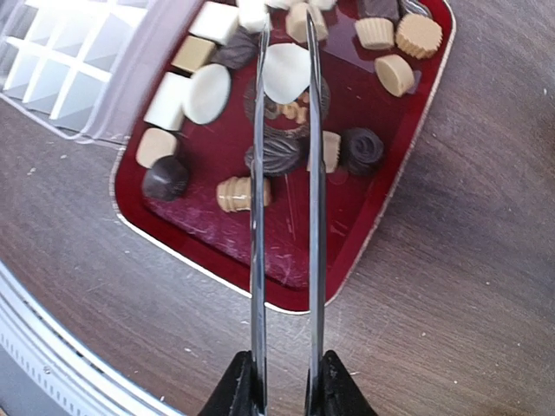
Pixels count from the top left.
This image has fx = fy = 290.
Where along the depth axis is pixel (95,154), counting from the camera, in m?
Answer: 0.202 m
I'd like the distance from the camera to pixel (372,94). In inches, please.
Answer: 6.9 in
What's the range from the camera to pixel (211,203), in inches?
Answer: 7.5 in
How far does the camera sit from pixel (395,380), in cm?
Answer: 18.5 cm
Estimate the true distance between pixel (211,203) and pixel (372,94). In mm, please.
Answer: 127 mm
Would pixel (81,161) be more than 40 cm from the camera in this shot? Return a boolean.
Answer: false
